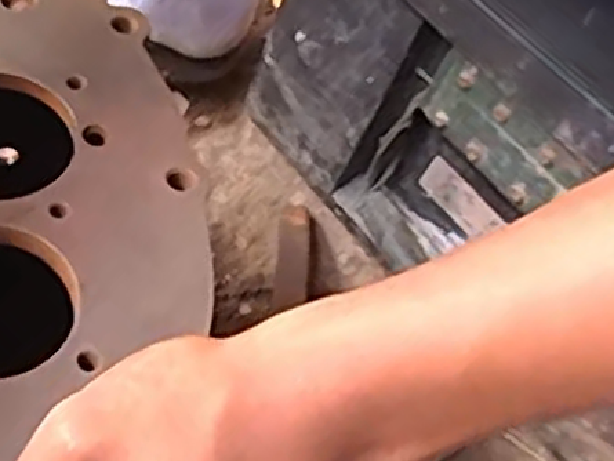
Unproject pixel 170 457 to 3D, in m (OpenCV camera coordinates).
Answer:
(-0.039, 0.063, 0.269)

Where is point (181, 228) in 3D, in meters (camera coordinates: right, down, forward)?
(-0.048, -0.001, 0.361)

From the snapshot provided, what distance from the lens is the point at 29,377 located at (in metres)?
0.308

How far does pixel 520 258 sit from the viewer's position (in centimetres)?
28.0

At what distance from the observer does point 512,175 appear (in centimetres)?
51.6

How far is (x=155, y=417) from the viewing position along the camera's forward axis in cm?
27.3

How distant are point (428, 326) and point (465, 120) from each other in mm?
259

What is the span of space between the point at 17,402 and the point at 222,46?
0.380 m

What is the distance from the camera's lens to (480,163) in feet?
1.740

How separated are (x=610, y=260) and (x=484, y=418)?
56 millimetres

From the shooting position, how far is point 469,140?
52.8 centimetres

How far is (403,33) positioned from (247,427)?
0.296 meters

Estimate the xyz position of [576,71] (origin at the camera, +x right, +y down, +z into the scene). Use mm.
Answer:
(118, -74, 459)

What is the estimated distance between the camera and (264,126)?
26.04 inches

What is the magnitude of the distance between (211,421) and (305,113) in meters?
0.366

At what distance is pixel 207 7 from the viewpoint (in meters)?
0.605

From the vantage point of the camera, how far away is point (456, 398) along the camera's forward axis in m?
0.283
